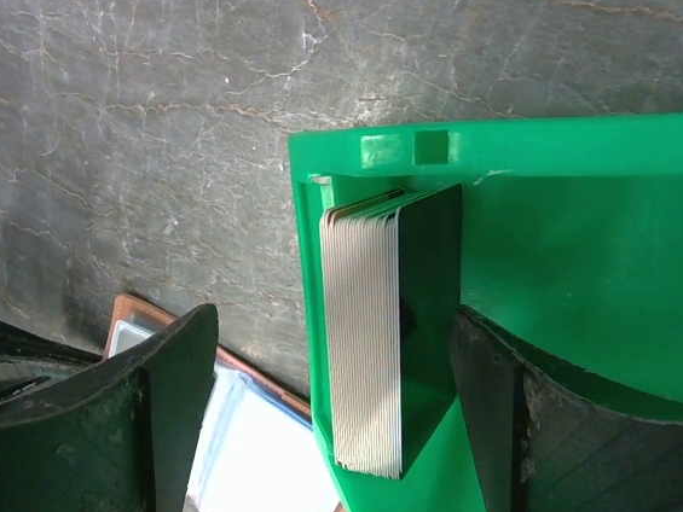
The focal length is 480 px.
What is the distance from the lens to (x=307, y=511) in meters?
0.235

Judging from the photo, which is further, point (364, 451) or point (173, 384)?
point (364, 451)

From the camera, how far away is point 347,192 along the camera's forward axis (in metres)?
0.140

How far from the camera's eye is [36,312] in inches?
10.97

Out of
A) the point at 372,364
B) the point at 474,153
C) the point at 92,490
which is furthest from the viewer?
the point at 372,364

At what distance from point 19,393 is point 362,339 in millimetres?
196

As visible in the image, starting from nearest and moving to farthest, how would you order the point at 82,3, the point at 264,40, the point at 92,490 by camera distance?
the point at 92,490 → the point at 264,40 → the point at 82,3

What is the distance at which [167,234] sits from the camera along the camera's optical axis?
22.7 centimetres

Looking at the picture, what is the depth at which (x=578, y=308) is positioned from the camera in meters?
0.168

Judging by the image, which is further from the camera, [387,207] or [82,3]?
[82,3]

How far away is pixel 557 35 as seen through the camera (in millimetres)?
149

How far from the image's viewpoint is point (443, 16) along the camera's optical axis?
159 millimetres

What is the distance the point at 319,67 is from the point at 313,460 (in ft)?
0.569

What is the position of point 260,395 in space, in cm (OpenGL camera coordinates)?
(-3.9, -6.7, -22.7)

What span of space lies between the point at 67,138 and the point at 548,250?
0.226 metres

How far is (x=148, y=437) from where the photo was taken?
9.3 centimetres

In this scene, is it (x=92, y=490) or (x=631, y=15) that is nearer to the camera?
(x=92, y=490)

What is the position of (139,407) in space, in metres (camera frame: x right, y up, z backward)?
(-0.038, -0.029, -0.089)

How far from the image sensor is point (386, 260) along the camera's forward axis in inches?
4.95

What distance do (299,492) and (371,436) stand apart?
0.367 ft

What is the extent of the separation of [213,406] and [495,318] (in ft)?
0.482

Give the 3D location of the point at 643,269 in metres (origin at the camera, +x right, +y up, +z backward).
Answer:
(0.100, -0.005, -0.157)

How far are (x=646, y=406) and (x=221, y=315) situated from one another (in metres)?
0.189
